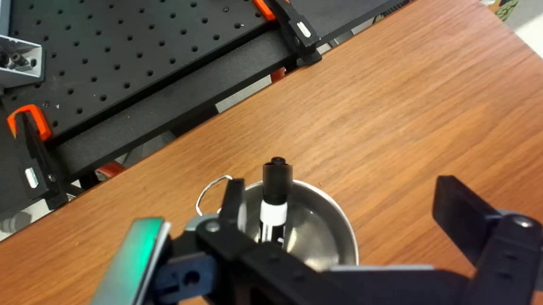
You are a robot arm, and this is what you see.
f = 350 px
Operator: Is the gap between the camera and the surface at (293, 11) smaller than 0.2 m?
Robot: Nope.
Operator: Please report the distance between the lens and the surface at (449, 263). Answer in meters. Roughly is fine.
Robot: 0.27
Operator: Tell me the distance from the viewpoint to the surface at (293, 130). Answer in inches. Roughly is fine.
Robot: 12
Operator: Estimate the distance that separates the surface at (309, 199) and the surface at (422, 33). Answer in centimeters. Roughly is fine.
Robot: 21
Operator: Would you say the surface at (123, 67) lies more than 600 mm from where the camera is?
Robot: Nope.
